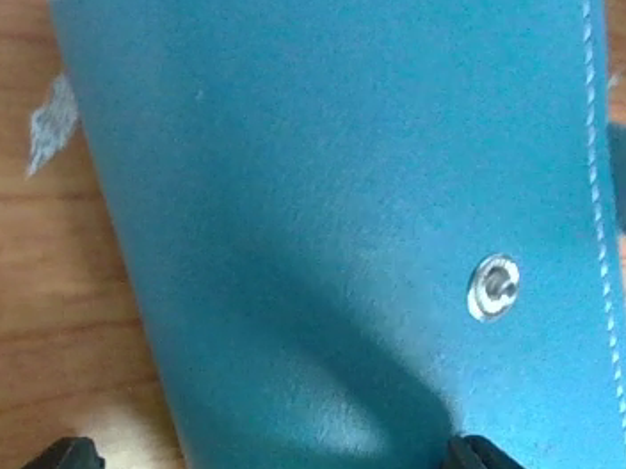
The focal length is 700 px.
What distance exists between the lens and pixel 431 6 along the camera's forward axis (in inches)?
3.25

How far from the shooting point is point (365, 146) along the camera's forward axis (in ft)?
0.27

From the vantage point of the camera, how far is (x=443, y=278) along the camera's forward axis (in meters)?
0.09

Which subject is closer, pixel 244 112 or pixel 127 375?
pixel 244 112

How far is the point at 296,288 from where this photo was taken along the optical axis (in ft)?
0.27

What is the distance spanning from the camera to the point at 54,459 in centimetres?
8.2

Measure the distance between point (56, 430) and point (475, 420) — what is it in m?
0.06

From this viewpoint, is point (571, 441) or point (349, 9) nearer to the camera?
point (349, 9)

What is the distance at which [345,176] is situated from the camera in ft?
0.27

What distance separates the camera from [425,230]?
88 millimetres

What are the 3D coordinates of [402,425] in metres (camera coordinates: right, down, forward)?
(0.012, 0.025, 0.093)

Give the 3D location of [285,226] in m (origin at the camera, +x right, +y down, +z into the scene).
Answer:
(-0.003, -0.001, 0.081)

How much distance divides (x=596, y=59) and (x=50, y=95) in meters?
0.07

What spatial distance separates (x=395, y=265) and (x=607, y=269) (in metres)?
0.04

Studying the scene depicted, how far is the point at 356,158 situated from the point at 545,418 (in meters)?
0.05

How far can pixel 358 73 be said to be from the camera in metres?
0.08

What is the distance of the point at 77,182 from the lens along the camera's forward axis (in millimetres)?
91

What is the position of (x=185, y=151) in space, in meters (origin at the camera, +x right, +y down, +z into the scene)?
(-0.014, -0.009, 0.076)

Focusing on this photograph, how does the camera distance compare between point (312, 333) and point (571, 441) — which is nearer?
point (312, 333)

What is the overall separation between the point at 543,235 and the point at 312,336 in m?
0.04

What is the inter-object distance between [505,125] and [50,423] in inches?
2.85
